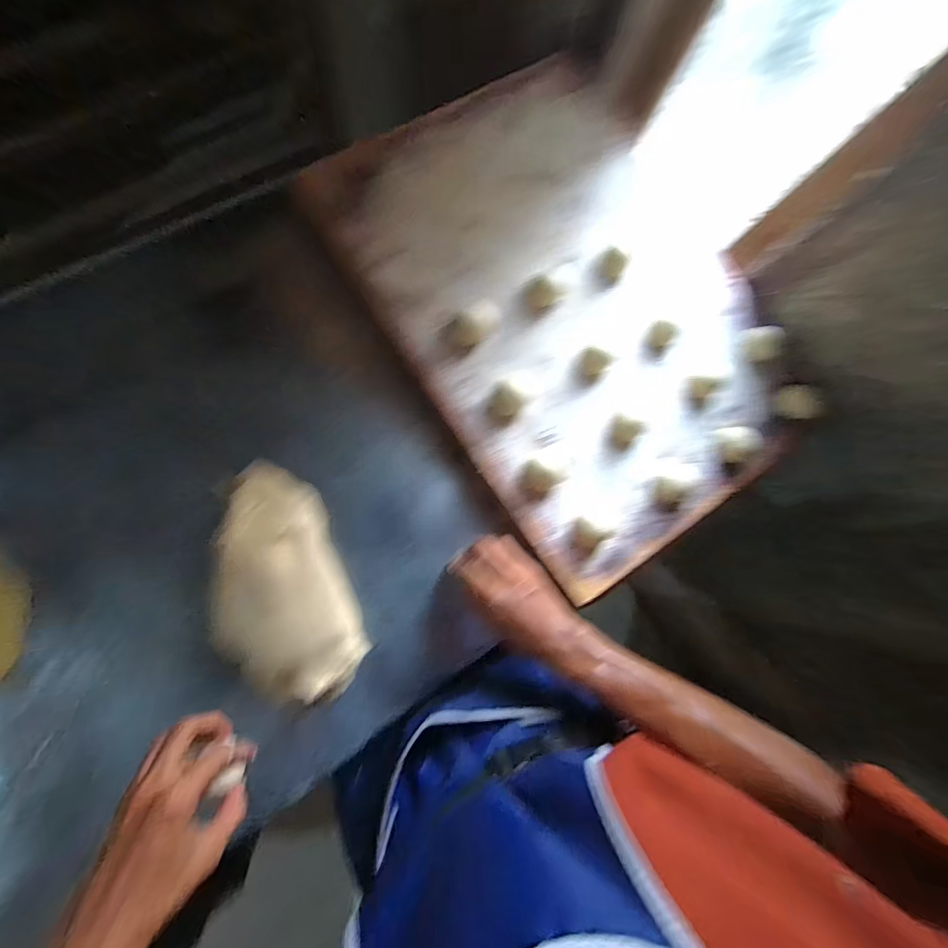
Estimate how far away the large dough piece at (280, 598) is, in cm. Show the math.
Opposite edges: (246, 466), (328, 700)
Physical span ≈ 25.8 cm
Span in the image = √((328 - 246)² + (700 - 466)²) = 248 px
Focal length ≈ 400 px
Depth = focal length × physical span / span in the image = 400 × 25.8 / 248 = 41.6 cm
